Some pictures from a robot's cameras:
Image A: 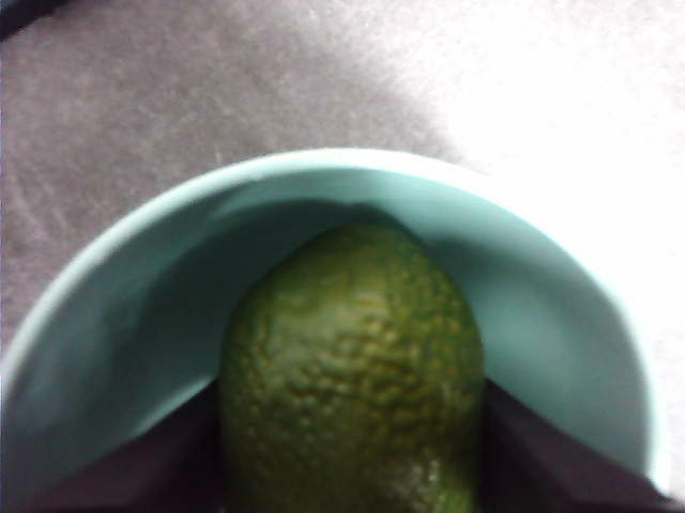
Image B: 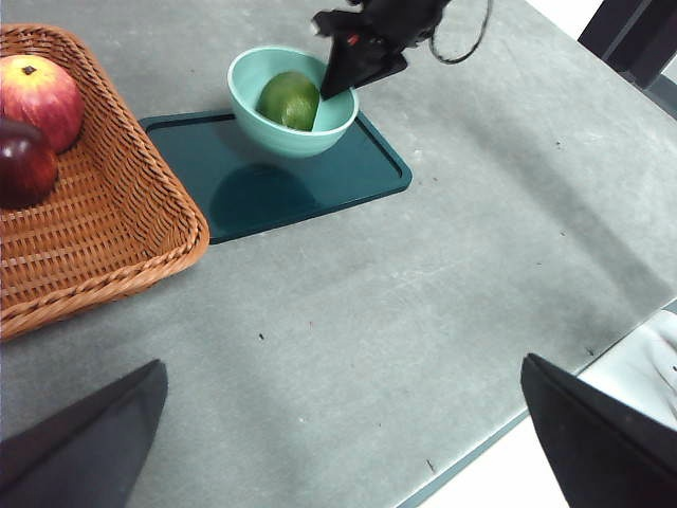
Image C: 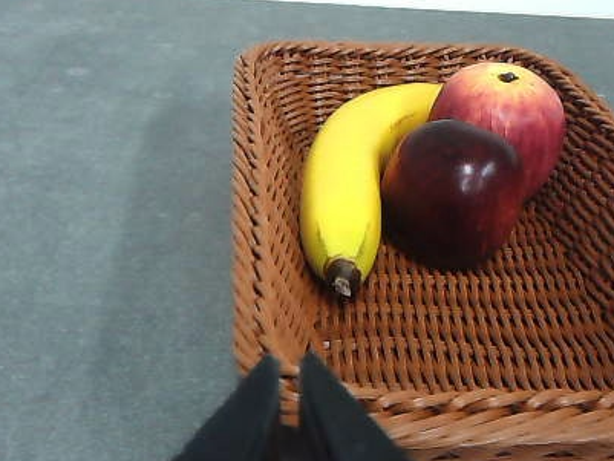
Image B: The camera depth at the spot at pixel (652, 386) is 46.5 cm.
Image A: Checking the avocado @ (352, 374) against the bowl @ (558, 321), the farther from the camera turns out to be the bowl.
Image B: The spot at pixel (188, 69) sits 56.0 cm from the camera.
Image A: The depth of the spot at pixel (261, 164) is 8.2 cm.
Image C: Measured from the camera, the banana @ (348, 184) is 30.8 cm away.
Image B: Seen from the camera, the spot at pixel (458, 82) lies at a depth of 73.6 cm.
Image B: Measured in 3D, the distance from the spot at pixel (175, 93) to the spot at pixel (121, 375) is 32.6 cm.
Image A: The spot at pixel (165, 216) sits 8.1 cm from the camera.
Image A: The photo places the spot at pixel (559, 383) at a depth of 10.8 cm.
